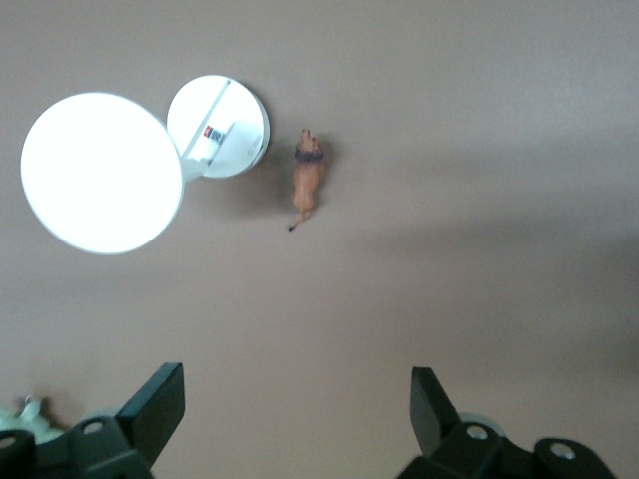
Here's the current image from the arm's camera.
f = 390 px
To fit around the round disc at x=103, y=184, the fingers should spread 4.5 in.
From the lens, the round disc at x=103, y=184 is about 11.3 in away.
